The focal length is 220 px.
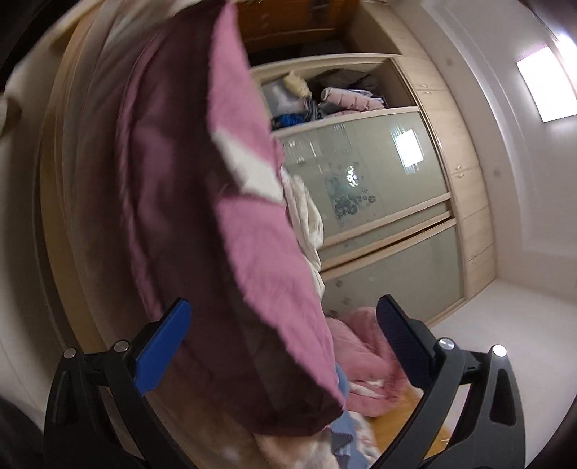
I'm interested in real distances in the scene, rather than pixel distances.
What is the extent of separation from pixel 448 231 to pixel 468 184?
1.643ft

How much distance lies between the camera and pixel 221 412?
0.492ft

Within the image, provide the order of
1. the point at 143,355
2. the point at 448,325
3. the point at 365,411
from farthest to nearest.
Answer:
the point at 448,325
the point at 365,411
the point at 143,355

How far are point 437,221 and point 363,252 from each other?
73.7cm

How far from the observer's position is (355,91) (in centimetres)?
151.8

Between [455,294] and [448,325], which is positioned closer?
[448,325]

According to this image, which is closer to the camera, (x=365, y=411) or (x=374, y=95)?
(x=365, y=411)

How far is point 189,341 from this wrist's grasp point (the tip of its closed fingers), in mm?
90

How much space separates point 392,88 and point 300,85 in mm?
923

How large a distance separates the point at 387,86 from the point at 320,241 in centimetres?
197.8

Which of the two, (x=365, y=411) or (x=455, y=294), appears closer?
(x=365, y=411)

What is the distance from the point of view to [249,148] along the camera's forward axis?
0.796 ft

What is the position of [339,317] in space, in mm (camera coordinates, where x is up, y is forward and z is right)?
(-583, 1466, 376)

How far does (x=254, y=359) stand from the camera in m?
0.150

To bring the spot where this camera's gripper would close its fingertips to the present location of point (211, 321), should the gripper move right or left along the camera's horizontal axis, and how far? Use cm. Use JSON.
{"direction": "left", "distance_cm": 5.6}

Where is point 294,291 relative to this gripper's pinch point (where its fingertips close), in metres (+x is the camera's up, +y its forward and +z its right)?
(-0.020, 0.090, 0.007)

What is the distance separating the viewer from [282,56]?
7.249 ft

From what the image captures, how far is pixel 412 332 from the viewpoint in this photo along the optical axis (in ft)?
0.241

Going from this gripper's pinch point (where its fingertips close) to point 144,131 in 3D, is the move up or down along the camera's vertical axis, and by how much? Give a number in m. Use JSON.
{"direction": "up", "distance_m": 0.126}

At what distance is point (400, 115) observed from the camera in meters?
1.405

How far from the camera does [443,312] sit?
1.524 m

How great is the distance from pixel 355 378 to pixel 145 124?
1033 millimetres

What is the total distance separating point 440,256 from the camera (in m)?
1.494

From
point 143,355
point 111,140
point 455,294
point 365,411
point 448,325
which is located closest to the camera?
point 143,355

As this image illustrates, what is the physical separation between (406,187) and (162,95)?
164.6cm

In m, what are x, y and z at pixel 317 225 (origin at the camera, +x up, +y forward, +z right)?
(0.023, 0.516, 0.074)

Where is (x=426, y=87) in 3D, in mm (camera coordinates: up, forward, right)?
(1327, 1367, 1271)
